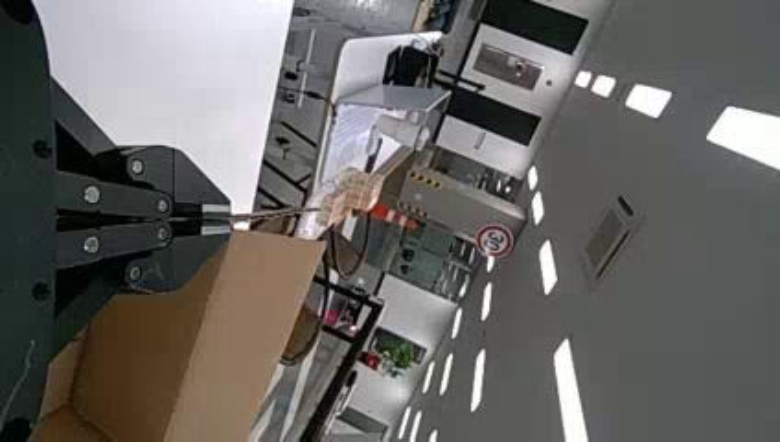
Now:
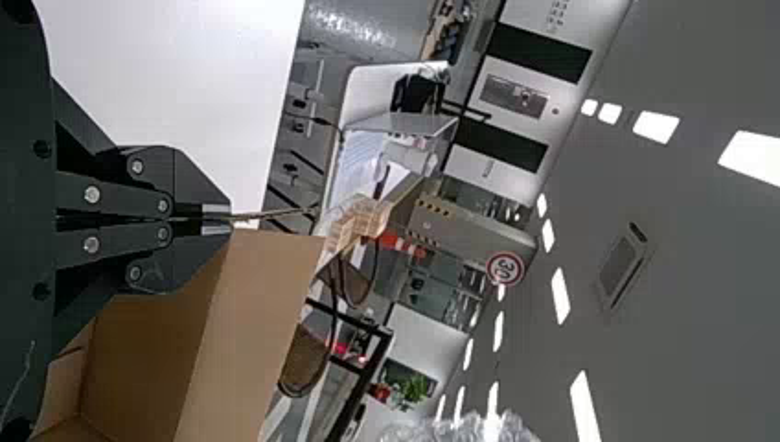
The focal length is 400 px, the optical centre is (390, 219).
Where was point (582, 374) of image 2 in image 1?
[566, 342]
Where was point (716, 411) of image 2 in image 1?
[688, 376]
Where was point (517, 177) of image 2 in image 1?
[509, 149]
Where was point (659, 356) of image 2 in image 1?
[639, 325]
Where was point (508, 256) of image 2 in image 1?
[498, 229]
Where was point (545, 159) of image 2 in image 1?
[537, 131]
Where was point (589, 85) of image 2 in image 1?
[584, 56]
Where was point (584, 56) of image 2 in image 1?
[580, 25]
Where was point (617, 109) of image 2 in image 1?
[611, 82]
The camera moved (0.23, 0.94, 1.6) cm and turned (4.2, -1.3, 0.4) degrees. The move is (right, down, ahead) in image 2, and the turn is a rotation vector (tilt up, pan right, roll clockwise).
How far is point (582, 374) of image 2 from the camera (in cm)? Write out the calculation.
Same point in image 1: (566, 342)
Lens distortion: small
Corrected for the turn = (566, 342) rotated by (-4.2, 1.3, -0.4) degrees = (583, 375)
Disparity in x = 583 - 582 = 1 px, too small to triangulate
Depth ~ 386.9 cm
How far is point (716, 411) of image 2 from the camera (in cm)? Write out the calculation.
Same point in image 1: (688, 376)
Lens distortion: small
Corrected for the turn = (688, 376) rotated by (-4.2, 1.3, -0.4) degrees = (714, 412)
Disparity in x = 714 - 716 = -2 px, too small to triangulate
Depth ~ 218.0 cm
